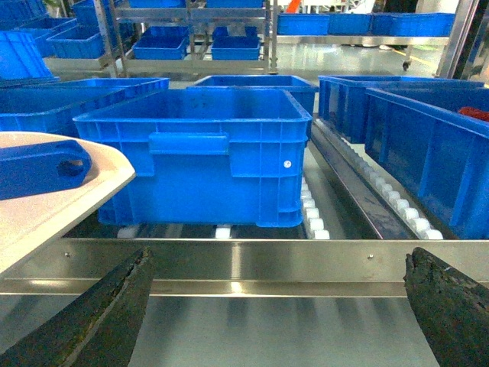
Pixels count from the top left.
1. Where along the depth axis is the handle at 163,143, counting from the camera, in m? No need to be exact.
Looks like 0.39 m.
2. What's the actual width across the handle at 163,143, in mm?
About 27 mm across.
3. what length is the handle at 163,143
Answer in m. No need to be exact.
My estimate is 0.10 m.
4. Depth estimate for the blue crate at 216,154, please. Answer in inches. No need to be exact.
It's roughly 15 in from the lens.
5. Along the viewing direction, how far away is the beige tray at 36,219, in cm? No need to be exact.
It's roughly 27 cm from the lens.
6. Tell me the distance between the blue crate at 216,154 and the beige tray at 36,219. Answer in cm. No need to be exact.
approx 21 cm
